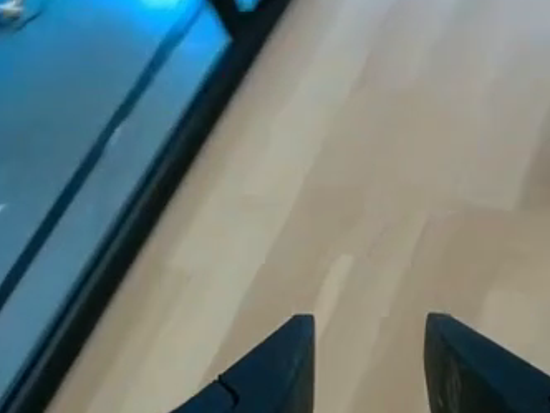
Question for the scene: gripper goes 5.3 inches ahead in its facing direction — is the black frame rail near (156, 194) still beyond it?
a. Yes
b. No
a
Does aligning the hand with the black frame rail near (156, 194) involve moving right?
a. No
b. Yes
a
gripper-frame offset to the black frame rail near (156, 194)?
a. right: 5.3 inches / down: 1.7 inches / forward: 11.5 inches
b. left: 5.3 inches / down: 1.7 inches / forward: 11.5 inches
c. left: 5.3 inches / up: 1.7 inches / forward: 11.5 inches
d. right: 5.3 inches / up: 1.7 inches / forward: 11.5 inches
b
